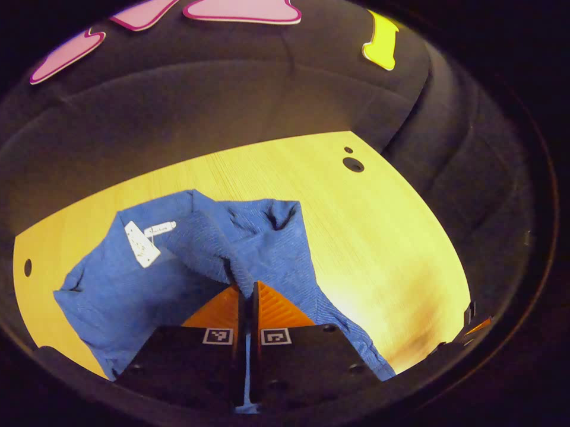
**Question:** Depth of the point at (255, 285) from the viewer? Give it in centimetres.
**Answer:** Depth: 13 cm.

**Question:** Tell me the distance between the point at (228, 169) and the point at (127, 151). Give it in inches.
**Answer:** approx 8 in

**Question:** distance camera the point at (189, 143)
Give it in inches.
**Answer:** Estimated at 12 in.

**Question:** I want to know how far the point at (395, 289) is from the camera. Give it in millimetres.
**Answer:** Around 267 mm.

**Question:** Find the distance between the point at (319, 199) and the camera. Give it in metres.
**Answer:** It's roughly 0.34 m from the lens.

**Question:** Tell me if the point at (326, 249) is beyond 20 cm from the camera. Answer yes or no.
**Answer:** yes

